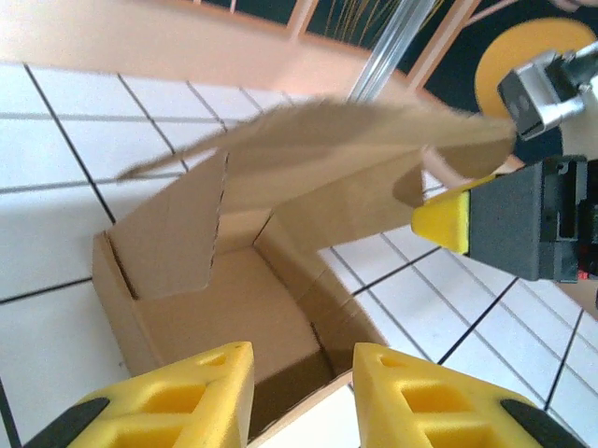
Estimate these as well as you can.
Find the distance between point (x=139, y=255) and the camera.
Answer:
~7.4 in
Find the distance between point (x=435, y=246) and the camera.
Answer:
~20.5 in
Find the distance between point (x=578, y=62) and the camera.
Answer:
~7.7 in
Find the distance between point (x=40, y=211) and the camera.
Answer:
~11.2 in
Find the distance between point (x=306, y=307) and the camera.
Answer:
~12.8 in
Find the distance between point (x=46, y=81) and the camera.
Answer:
~15.7 in
